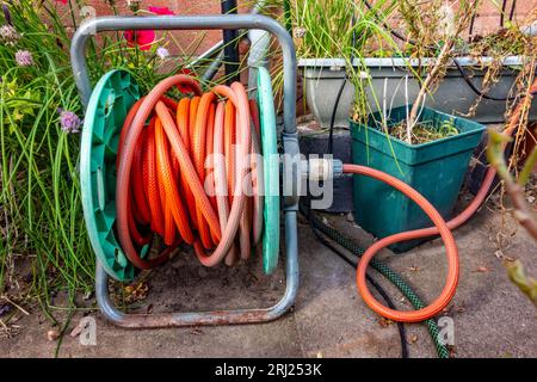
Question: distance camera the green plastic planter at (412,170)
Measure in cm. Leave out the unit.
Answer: 89.6

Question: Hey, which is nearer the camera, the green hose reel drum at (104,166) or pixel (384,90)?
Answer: green hose reel drum at (104,166)

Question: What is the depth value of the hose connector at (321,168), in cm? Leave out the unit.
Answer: 80.5

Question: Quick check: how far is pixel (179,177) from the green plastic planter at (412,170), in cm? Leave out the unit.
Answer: 38.3

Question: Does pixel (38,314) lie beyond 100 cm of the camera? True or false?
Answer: False

